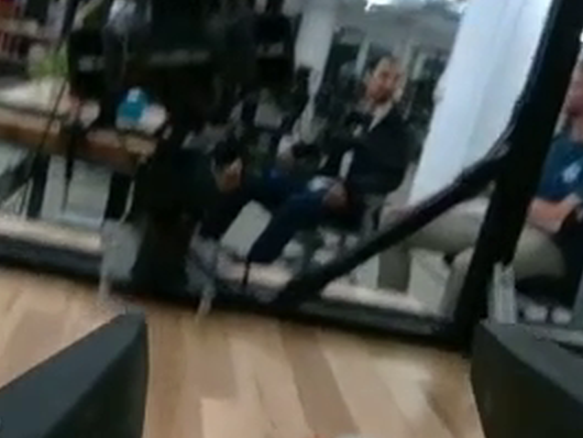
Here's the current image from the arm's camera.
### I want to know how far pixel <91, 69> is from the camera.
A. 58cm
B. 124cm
A.

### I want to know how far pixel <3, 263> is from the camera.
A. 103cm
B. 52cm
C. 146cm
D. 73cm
D.

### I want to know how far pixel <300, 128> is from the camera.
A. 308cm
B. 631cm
A.

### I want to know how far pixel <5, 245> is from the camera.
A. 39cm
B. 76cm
B.

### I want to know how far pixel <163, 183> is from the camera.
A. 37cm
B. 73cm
B.

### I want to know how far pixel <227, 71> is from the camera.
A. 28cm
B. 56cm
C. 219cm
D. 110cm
B.

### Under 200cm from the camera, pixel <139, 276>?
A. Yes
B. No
A.

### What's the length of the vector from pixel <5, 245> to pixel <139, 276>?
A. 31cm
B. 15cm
B.

